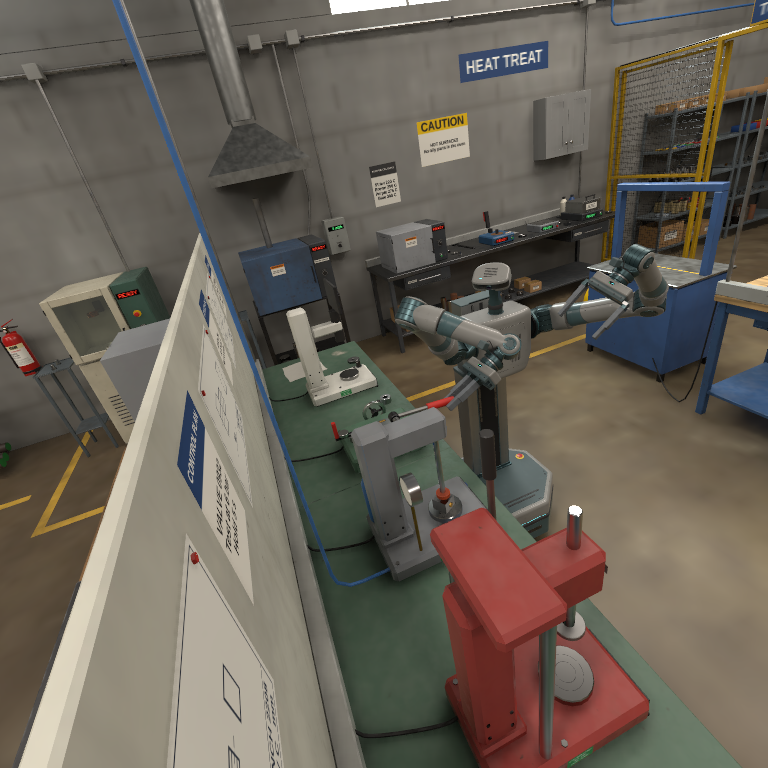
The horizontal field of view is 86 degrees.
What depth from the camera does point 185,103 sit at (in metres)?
3.611

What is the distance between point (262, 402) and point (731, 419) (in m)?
3.030

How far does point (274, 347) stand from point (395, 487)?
388.5cm

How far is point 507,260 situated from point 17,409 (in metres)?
5.705

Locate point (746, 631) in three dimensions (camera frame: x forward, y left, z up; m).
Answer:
(1.697, -1.486, -1.015)

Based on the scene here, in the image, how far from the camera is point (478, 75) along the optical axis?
4.348 meters

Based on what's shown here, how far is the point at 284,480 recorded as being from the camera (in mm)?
1586

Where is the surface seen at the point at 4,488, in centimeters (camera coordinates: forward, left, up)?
(365.4, 335.0, -92.3)

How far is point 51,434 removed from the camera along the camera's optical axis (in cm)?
431.2

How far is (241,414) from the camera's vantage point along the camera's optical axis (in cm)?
124.4

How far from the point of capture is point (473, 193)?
4851 millimetres

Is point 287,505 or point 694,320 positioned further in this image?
point 694,320

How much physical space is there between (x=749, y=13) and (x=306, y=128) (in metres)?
5.832

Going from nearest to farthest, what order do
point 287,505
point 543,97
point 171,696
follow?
point 171,696
point 287,505
point 543,97

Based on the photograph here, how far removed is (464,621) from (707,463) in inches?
103.20

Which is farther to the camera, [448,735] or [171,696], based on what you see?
[448,735]

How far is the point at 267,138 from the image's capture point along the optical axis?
3.381 meters

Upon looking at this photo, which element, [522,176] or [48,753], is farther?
[522,176]

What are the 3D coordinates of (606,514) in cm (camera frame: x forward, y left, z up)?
(230.5, -123.9, -72.7)

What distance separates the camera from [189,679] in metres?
0.326

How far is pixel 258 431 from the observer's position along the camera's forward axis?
1589mm

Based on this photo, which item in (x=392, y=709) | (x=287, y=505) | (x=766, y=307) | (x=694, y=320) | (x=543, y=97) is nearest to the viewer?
(x=392, y=709)

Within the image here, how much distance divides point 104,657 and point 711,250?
3.683 meters
